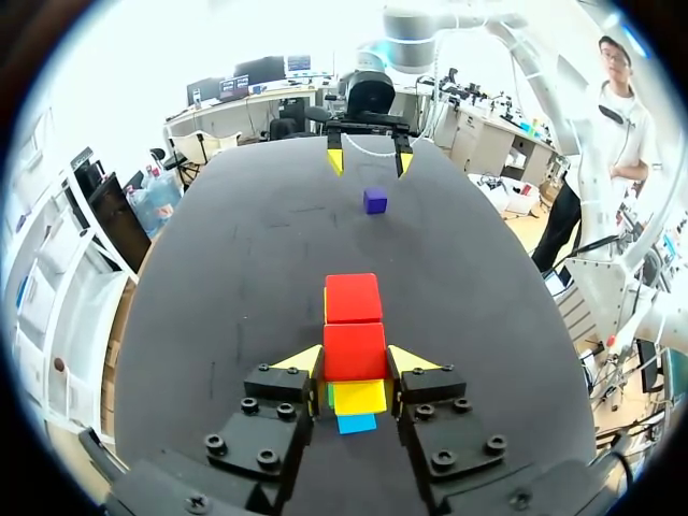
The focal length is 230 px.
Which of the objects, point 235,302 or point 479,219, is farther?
point 479,219

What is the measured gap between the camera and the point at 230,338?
0.22 m

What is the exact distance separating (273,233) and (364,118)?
229 mm

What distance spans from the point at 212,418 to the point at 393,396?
0.20 m

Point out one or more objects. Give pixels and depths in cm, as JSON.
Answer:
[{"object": "small red cube", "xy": [354, 349], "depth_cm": 10.7}]

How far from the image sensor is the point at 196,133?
1136 mm

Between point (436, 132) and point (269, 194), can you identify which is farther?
point (436, 132)

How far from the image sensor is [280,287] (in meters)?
0.27

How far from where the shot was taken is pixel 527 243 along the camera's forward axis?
1.51 m

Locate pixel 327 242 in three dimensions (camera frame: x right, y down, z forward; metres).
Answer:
(-0.038, -0.030, 0.317)

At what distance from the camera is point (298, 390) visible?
7.1cm

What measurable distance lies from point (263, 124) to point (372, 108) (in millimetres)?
2871

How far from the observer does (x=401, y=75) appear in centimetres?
185.9

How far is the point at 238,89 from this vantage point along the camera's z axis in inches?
63.08

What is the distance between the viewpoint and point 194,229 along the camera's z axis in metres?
0.33

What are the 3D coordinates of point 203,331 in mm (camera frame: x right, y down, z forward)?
(-179, 81, 217)

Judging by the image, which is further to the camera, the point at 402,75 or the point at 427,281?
the point at 402,75

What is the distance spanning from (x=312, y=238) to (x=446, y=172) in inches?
15.03
